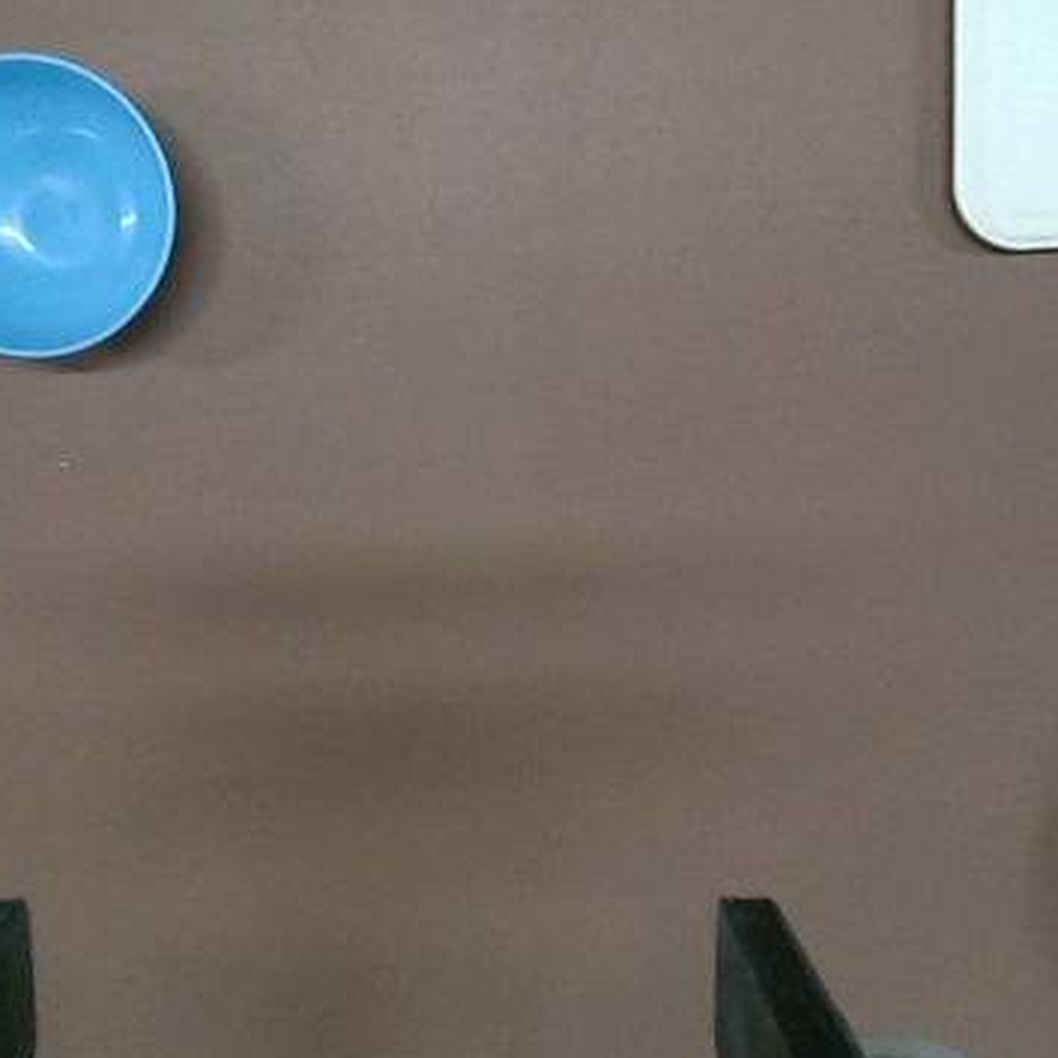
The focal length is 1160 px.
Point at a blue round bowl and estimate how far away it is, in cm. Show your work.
Pixel: (28, 201)
Opposite edges: (26, 55), (26, 357)
Size in pixels = 357 − 55 = 302 px
Real size ≈ 13.7 cm
Depth = focal length × real size ÷ size in pixels = 1160 × 13.7 ÷ 302 = 52.6 cm
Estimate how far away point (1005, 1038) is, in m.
0.636
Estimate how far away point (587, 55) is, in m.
0.557
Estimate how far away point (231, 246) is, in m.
0.572
